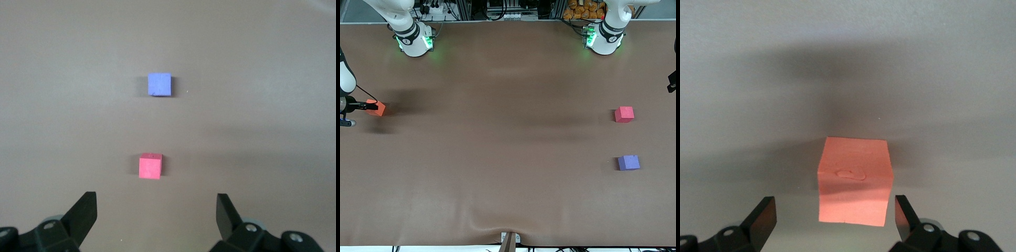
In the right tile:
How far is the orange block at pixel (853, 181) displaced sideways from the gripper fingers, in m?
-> right: 0.014 m
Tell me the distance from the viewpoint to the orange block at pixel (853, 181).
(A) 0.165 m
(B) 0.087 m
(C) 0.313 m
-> A
